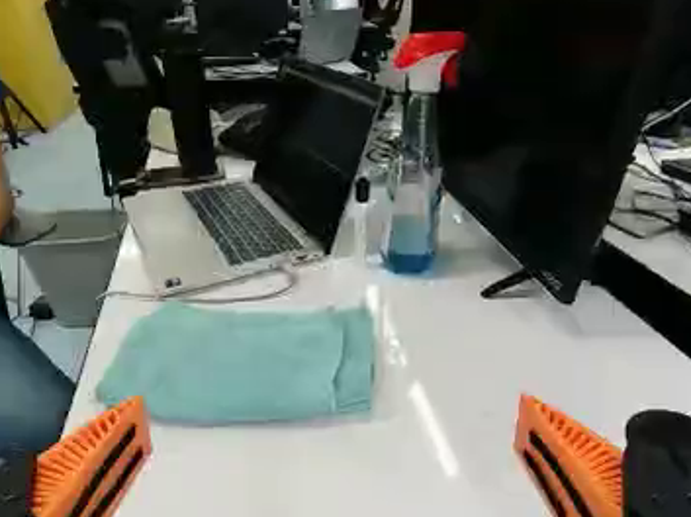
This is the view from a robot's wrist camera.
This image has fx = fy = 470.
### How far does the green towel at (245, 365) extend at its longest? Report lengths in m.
roughly 0.240 m

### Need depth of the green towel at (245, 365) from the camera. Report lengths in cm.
roughly 42.8 cm

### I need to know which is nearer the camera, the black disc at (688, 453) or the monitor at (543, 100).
the black disc

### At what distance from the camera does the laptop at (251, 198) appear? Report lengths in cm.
roughly 75.6 cm

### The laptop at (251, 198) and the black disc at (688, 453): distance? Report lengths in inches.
roughly 24.9 in

